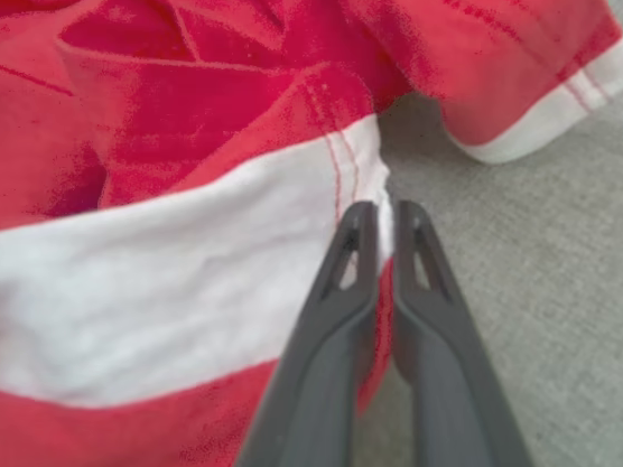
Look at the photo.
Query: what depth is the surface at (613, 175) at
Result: around 5.2 inches
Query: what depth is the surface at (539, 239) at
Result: around 4.9 inches
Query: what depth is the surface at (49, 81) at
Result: around 5.2 inches
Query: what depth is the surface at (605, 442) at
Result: around 4.0 inches
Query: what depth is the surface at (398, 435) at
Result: around 4.3 inches
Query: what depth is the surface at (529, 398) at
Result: around 4.2 inches
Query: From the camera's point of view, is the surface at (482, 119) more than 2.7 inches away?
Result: yep
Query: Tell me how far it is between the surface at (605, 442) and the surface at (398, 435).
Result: around 1.6 inches
